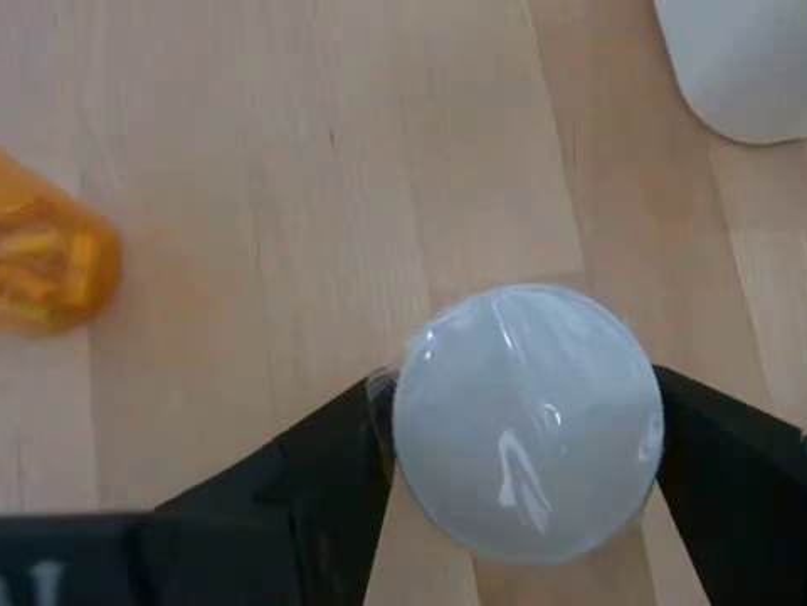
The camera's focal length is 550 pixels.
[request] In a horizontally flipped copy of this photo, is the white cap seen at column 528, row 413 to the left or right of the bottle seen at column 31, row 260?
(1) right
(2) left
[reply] (2) left
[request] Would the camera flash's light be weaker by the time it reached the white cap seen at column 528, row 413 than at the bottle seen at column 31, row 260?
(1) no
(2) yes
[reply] (1) no
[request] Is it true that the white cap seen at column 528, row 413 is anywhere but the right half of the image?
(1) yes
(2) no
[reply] (2) no
